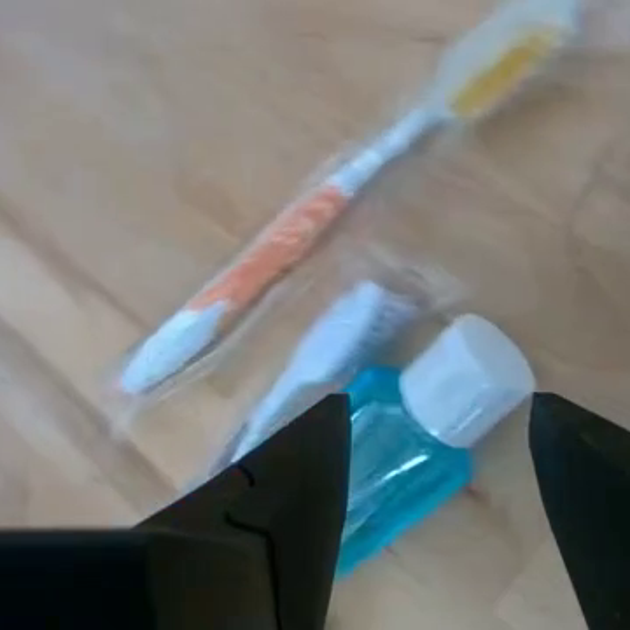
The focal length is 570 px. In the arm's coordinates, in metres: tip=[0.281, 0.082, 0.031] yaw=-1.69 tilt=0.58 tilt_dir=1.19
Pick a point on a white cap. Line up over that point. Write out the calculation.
White cap: at (469, 377)
Where the gripper would land: (487, 381)
Offset right in the image ~ -0.004 m
Offset up in the image ~ 0.001 m
Image right, in the arm's axes = (cos(yaw), sin(yaw)) = (cos(-1.69), sin(-1.69)) = (-0.119, -0.993)
Image up, in the arm's axes = (-sin(yaw), cos(yaw)) = (0.993, -0.119)
Move = offset right * image right + offset up * image up = -0.004 * (-0.119, -0.993) + 0.001 * (0.993, -0.119) = (0.001, 0.004) m
Target = tip + move = (0.281, 0.082) + (0.001, 0.004) = (0.282, 0.086) m
Length of the move = sqrt(0.001**2 + 0.004**2) = 0.004 m
Lined up before the move (within 0.02 m)? 0.004 < 0.02, so yes
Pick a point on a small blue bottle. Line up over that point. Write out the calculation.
Small blue bottle: at (429, 408)
Where the gripper would land: (487, 381)
Offset right in the image ~ -0.012 m
Offset up in the image ~ -0.008 m
Image right, in the arm's axes = (cos(yaw), sin(yaw)) = (cos(-1.69), sin(-1.69)) = (-0.119, -0.993)
Image up, in the arm's axes = (-sin(yaw), cos(yaw)) = (0.993, -0.119)
Move = offset right * image right + offset up * image up = -0.012 * (-0.119, -0.993) + (-0.008) * (0.993, -0.119) = (-0.007, 0.013) m
Target = tip + move = (0.281, 0.082) + (-0.007, 0.013) = (0.274, 0.095) m
Length of the move = sqrt((-0.007)**2 + 0.013**2) = 0.015 m
Lined up before the move (within 0.02 m)? 0.015 < 0.02, so yes
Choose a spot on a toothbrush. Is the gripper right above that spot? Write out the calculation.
Toothbrush: at (492, 60)
Where the gripper would land: (487, 381)
Offset right in the image ~ -0.006 m
Offset up in the image ~ 0.071 m
Image right, in the arm's axes = (cos(yaw), sin(yaw)) = (cos(-1.69), sin(-1.69)) = (-0.119, -0.993)
Image up, in the arm's axes = (-sin(yaw), cos(yaw)) = (0.993, -0.119)
Move = offset right * image right + offset up * image up = -0.006 * (-0.119, -0.993) + 0.071 * (0.993, -0.119) = (0.071, -0.002) m
Target = tip + move = (0.281, 0.082) + (0.071, -0.002) = (0.352, 0.080) m
Length of the move = sqrt(0.071**2 + (-0.002)**2) = 0.071 m
Lined up (within 0.02 m)? 0.071 >= 0.02, so no
